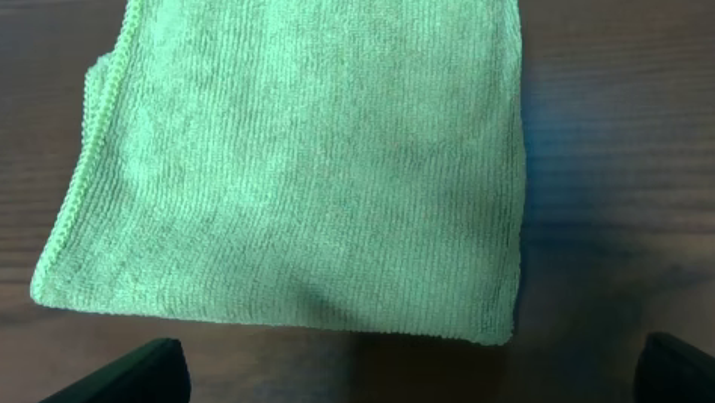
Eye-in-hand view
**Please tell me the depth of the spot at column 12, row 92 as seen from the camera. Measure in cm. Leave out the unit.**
28.2

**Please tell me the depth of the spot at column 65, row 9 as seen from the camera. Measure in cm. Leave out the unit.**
30.7

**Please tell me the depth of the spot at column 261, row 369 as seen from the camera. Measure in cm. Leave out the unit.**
18.3

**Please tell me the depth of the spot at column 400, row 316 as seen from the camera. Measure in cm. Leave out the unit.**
14.6

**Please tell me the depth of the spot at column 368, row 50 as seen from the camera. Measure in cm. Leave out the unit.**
16.0

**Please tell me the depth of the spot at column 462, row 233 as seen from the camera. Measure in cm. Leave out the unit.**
14.9

